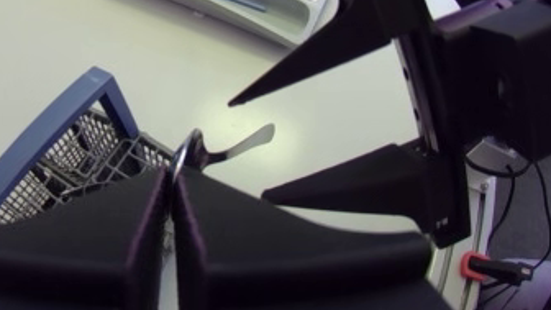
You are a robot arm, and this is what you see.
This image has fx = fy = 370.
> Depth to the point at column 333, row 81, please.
Approx. 50.0 centimeters
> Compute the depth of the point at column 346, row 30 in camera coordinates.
Approx. 14.1 centimeters
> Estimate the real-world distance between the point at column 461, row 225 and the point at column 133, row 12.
Approx. 50.4 centimeters
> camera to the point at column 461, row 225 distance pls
Approx. 17.2 centimeters
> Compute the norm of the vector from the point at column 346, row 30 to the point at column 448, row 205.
Approx. 9.6 centimeters
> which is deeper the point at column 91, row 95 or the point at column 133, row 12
The point at column 133, row 12
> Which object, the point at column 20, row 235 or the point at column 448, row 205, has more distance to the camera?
The point at column 448, row 205
